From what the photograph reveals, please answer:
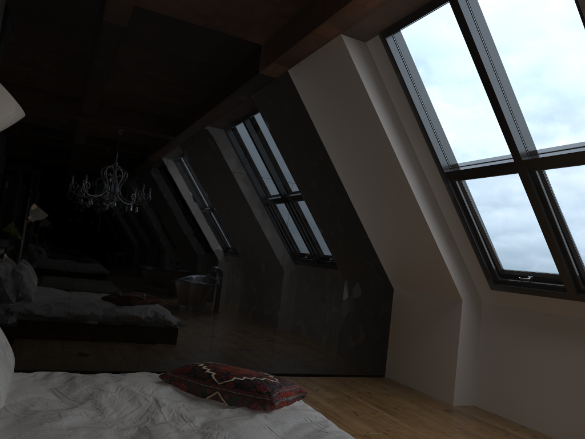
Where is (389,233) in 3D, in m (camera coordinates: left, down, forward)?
(-1.03, 0.15, 5.36)

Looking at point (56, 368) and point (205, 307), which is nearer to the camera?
point (56, 368)

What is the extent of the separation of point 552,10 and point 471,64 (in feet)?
2.44

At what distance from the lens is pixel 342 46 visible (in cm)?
445

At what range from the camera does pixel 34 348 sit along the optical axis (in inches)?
169

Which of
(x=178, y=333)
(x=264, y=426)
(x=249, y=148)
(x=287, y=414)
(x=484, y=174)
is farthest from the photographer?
(x=249, y=148)

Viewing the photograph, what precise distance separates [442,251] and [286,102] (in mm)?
2213

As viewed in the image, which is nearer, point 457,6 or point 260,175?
point 457,6

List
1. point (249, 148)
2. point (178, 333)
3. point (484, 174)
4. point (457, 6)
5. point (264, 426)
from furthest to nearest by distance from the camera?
point (249, 148), point (178, 333), point (484, 174), point (457, 6), point (264, 426)

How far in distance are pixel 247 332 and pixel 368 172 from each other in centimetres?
202

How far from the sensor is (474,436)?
155 inches

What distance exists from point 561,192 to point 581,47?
108 cm

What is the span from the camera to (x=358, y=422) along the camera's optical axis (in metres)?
3.95

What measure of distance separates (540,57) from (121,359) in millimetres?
4135

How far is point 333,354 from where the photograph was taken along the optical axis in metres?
5.53

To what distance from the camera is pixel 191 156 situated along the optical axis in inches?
193

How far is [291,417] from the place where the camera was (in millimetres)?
2531

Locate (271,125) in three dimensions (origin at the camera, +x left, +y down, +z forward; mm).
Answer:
(223, -979, 5276)

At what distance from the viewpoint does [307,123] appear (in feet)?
17.9

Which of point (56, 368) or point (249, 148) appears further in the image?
point (249, 148)

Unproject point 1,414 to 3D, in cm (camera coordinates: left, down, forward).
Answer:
(123, 82, 214)

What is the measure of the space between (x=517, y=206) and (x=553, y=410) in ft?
5.63

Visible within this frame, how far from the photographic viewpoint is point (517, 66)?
349cm
